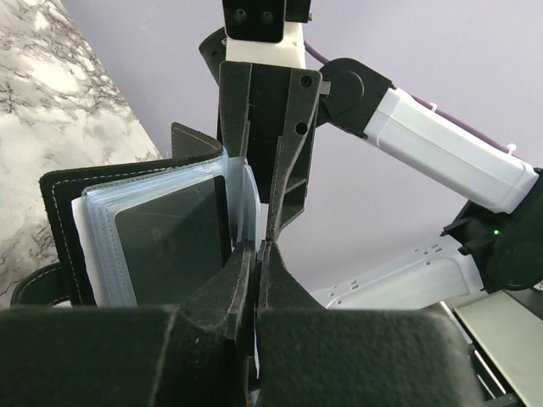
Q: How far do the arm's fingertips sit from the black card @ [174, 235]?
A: around 38 millimeters
